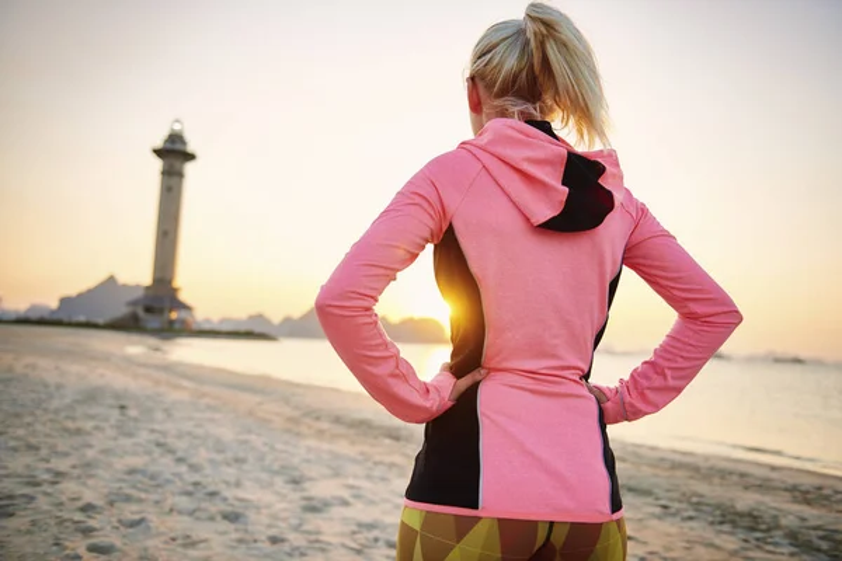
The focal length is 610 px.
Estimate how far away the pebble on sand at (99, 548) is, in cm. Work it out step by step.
Edges: (85, 547), (117, 547)
True span ≈ 21.8 cm
Apparent span = 117 − 85 = 32 px
Distance = focal length × true span / apparent span = 610 × 21.8 / 32 = 415.6 cm
